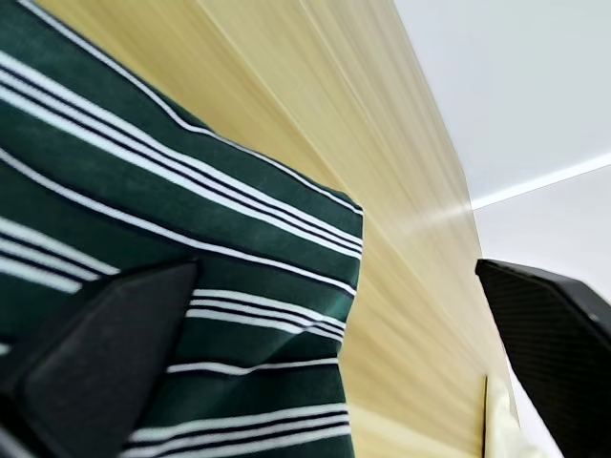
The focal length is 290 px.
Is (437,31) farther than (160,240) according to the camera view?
Yes

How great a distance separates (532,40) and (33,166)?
2.305ft

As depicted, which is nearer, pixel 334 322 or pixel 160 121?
pixel 160 121

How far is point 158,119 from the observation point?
7.5 centimetres

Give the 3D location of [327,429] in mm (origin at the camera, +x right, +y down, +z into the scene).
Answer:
(7, 71, 111)

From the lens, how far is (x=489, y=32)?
493 mm

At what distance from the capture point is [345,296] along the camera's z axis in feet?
0.40

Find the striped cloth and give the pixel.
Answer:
(192, 230)

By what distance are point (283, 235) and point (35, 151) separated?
0.217ft

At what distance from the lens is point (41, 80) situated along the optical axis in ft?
0.23

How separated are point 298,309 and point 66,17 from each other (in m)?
0.11

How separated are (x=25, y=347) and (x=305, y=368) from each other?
0.07 metres

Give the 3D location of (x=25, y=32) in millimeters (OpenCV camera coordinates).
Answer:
(-70, -52, 68)

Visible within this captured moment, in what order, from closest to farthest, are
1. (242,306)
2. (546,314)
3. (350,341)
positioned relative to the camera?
(546,314) < (242,306) < (350,341)

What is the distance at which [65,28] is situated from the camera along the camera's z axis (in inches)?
3.03

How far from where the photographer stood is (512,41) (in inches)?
19.62

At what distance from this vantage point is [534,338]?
0.07 m

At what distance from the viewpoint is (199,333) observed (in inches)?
2.91
